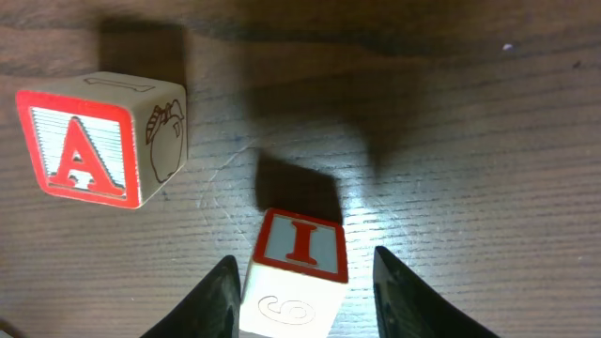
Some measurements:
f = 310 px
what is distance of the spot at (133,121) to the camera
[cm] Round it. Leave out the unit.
7
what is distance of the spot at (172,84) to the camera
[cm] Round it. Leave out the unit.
9
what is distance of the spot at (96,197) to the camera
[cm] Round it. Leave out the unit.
8
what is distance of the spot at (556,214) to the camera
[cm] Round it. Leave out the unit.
10
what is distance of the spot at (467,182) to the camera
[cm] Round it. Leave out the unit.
10
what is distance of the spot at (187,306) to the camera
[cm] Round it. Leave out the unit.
7
